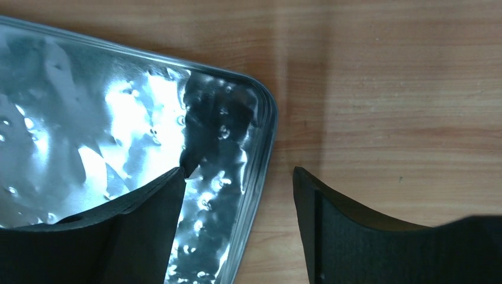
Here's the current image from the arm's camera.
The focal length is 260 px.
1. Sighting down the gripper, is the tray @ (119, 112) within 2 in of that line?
no
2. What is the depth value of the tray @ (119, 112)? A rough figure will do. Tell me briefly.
The tray @ (119, 112) sits about 5 in away.
